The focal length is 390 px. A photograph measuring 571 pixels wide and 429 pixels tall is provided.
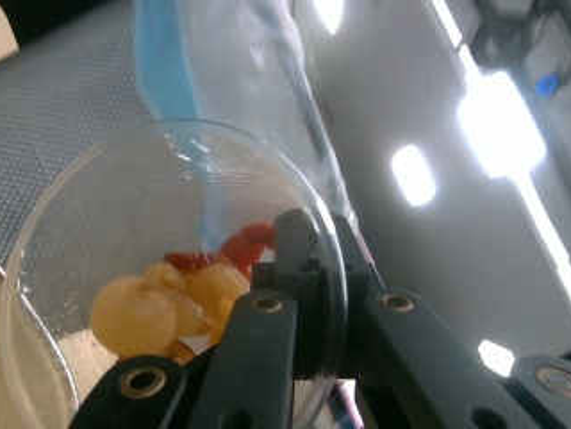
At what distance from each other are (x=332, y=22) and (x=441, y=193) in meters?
1.464

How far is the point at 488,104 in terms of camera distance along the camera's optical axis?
2.217 meters

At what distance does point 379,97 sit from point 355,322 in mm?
2941

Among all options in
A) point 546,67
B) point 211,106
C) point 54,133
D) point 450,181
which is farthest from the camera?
point 450,181

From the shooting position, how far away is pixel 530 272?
7.990ft

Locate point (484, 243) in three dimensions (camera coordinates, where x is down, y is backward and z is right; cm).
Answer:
(19.6, -262.7, 132.3)

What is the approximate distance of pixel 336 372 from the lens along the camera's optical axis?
0.078 m

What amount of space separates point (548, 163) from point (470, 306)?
4.051ft

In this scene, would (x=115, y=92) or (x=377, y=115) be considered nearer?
(x=115, y=92)

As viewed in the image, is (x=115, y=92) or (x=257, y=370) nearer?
(x=257, y=370)

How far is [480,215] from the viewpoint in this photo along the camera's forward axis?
2.559m

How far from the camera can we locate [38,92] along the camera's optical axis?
202 millimetres

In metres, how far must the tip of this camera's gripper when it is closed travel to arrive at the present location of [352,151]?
3.280

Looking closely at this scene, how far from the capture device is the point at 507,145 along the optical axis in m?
2.267

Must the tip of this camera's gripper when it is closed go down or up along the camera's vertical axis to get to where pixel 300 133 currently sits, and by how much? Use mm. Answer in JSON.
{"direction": "up", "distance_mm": 46}

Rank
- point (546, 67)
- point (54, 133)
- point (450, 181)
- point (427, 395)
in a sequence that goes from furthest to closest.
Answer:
point (450, 181)
point (546, 67)
point (54, 133)
point (427, 395)

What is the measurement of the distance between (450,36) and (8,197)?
8.167ft

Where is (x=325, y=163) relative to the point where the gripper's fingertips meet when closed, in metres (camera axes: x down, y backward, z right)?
(-0.033, -0.087, 0.016)

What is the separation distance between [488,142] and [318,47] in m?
1.491

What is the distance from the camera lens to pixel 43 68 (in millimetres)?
208

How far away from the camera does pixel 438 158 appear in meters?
2.643

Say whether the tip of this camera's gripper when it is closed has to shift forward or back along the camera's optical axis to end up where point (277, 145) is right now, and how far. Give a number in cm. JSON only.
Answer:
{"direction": "forward", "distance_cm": 7.6}

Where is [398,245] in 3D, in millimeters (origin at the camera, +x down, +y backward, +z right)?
(263, -3307, 951)

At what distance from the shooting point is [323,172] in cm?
20.0

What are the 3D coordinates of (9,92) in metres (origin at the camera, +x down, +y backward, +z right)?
(-0.067, -0.205, -0.151)

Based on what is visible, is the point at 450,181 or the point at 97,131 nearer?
the point at 97,131

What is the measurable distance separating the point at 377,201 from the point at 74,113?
3.238 metres
